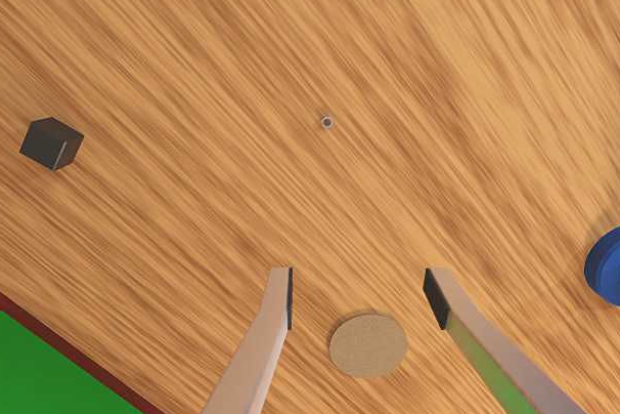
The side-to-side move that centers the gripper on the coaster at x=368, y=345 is 55 millimetres to the right.
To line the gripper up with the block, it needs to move 233 millimetres to the left.
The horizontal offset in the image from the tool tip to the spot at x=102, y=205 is 217 millimetres to the left.
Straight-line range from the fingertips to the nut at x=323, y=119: 236 millimetres.
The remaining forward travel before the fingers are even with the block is 209 millimetres.
